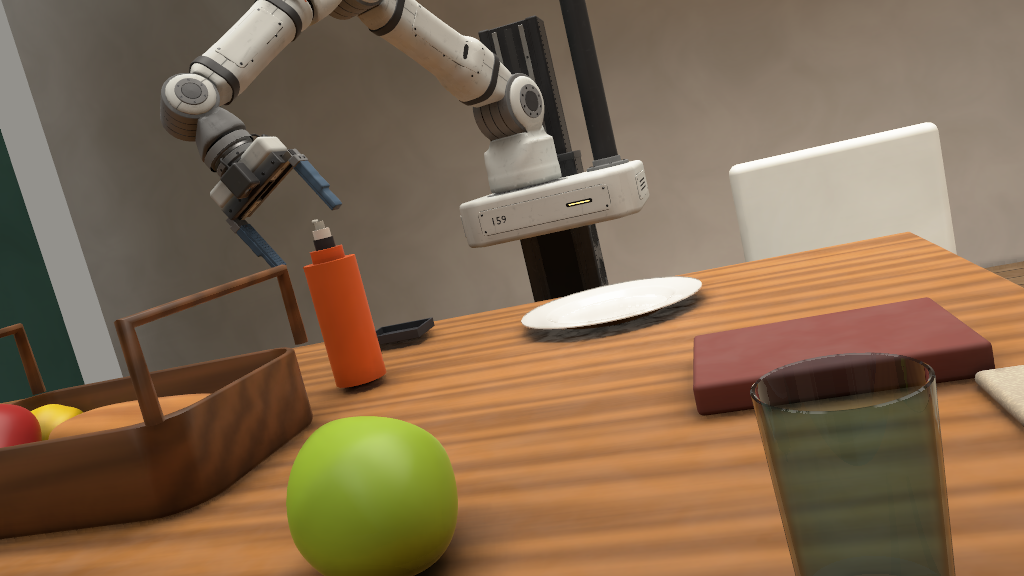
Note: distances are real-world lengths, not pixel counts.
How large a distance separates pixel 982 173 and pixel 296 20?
357.3 cm

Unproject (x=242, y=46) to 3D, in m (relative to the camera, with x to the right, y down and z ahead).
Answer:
(-0.371, -0.333, 1.056)

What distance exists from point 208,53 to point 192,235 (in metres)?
3.950

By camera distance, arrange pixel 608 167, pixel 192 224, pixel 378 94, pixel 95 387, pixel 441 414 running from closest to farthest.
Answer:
pixel 441 414, pixel 95 387, pixel 608 167, pixel 378 94, pixel 192 224

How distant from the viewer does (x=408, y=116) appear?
13.813 ft

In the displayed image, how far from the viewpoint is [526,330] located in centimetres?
112.1

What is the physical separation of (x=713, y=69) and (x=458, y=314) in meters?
1.888

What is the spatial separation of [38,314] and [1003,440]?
4712 mm

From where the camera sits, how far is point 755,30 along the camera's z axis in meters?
3.725

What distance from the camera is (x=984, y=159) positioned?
361.1 cm

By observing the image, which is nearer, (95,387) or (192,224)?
(95,387)

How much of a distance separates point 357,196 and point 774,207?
2883mm

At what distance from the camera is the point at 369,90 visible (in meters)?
4.231

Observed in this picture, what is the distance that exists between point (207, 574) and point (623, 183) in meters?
1.026

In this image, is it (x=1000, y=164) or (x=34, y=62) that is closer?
(x=1000, y=164)

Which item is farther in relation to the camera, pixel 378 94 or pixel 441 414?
pixel 378 94

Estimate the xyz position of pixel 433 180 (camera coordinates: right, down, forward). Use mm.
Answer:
(-436, -596, 4251)

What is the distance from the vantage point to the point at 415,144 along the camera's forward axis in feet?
13.888

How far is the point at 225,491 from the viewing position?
726mm

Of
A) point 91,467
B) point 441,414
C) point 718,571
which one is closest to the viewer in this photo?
point 718,571

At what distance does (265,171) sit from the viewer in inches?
38.86

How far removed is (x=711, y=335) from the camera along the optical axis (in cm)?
75.7

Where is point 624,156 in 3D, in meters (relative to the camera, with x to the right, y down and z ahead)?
(0.585, -0.684, 3.988)
